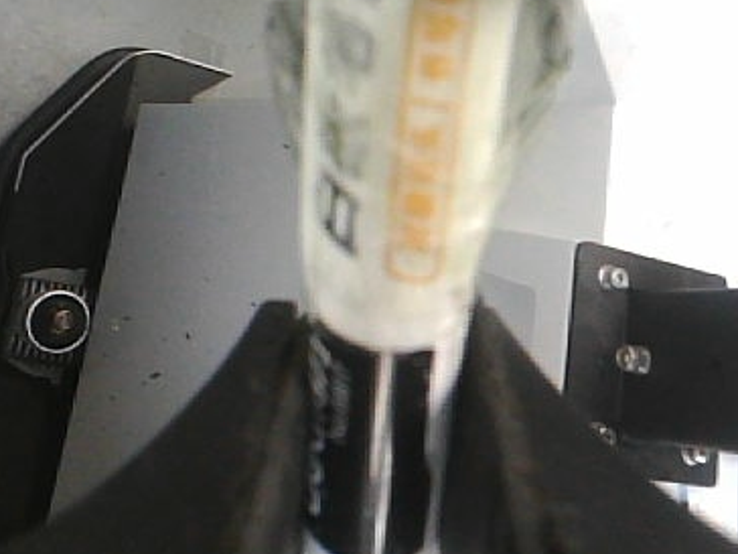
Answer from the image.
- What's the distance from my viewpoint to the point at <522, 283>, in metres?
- 0.373 m.
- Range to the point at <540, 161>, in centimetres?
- Approximately 50.6 cm.
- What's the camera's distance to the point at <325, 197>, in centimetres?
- The point at <325, 197> sits about 9.5 cm away.
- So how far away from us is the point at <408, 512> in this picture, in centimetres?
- That's 11.2 cm.
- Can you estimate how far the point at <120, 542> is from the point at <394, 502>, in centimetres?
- 4.4 cm or so.
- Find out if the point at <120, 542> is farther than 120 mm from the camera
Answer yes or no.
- No
